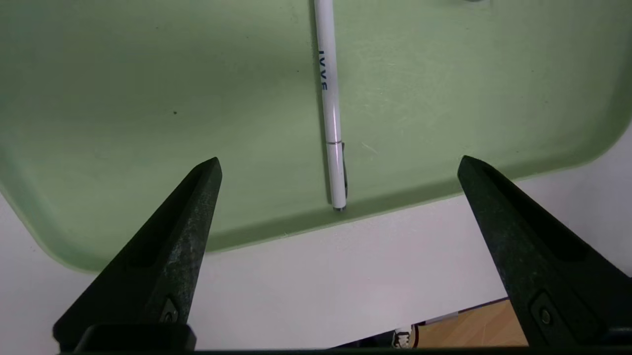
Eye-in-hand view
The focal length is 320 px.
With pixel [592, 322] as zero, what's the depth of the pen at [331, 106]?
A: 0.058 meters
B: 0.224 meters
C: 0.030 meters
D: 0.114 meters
D
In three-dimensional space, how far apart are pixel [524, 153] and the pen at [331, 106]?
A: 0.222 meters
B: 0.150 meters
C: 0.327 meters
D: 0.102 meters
B
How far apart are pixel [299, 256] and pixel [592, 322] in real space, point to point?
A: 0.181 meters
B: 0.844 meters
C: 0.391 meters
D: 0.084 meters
A
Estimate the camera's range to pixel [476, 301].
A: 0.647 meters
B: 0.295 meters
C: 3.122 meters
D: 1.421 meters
B
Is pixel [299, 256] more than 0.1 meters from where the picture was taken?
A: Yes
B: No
A
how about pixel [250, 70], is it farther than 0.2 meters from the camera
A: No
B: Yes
A
